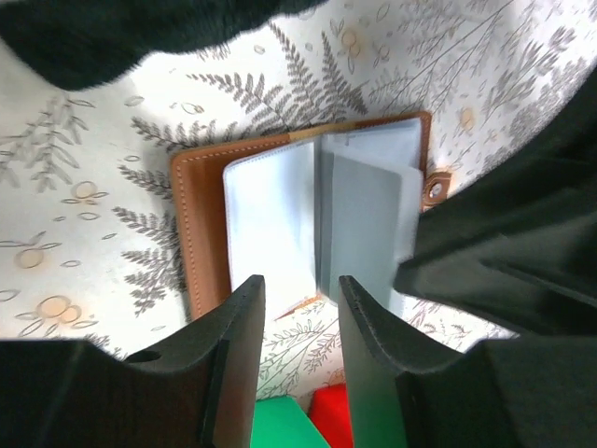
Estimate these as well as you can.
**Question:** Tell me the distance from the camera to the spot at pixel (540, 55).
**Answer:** 28.2 centimeters

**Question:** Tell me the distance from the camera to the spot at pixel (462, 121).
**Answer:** 26.3 centimeters

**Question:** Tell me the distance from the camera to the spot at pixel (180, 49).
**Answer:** 10.4 centimeters

